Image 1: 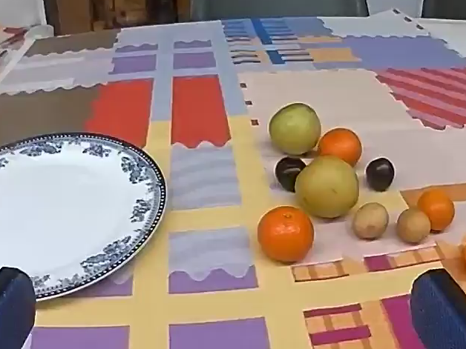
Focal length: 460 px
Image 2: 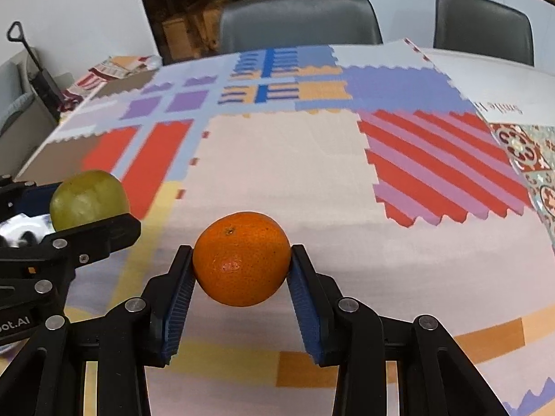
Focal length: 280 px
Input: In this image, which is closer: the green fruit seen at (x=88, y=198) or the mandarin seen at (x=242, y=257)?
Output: the mandarin
